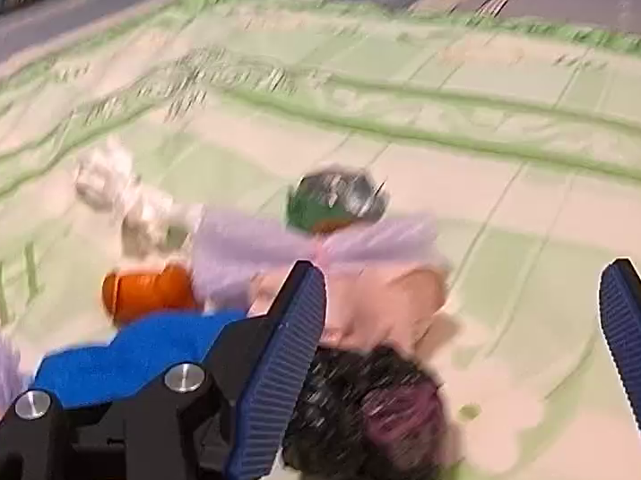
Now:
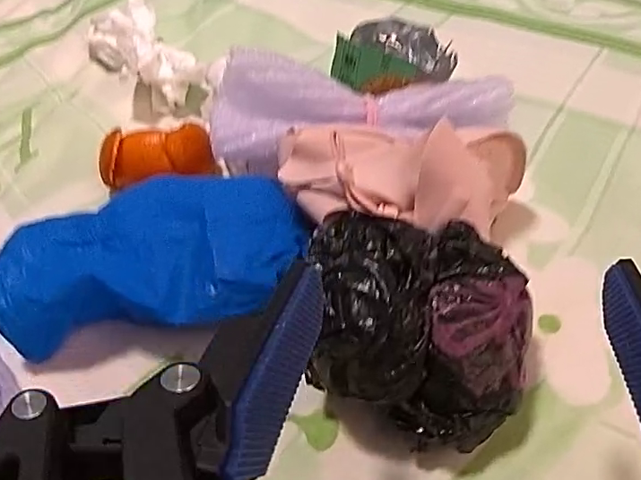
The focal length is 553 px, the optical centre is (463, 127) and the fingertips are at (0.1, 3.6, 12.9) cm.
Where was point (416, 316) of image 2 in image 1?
[353, 415]
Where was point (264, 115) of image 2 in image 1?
[234, 260]
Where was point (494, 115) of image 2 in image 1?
[420, 246]
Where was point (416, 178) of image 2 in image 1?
[351, 312]
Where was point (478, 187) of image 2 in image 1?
[400, 315]
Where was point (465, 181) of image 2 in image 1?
[389, 312]
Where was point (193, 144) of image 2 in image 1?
[178, 283]
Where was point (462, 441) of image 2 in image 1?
out of view
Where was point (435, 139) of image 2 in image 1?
[363, 282]
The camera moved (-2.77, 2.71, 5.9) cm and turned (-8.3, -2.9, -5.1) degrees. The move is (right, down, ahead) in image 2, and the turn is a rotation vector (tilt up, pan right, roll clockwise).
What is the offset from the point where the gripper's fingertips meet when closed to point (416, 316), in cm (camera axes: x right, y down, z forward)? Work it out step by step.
Match in image 1: (353, 415)
Lens distortion: too large to triangulate
Depth by eye ≈ 14.7 cm
Right of the camera ≈ -1.3 cm
Down from the camera ≈ 5.3 cm
From the fingertips = (right, down, depth) - fingertips = (-1.3, 5.3, 14.7) - (0.1, 3.6, 12.9) = (-1.4, 1.7, 1.8) cm
Would closing now pinch that exact spot? no
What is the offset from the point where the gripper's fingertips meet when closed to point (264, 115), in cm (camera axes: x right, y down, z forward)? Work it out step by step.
Match in image 1: (234, 260)
Lens distortion: too large to triangulate
Depth by eye ≈ 23.7 cm
Right of the camera ≈ -8.9 cm
Down from the camera ≈ -0.5 cm
From the fingertips = (right, down, depth) - fingertips = (-8.9, -0.5, 23.7) - (0.1, 3.6, 12.9) = (-9.0, -4.1, 10.8) cm
Would closing now pinch that exact spot? no
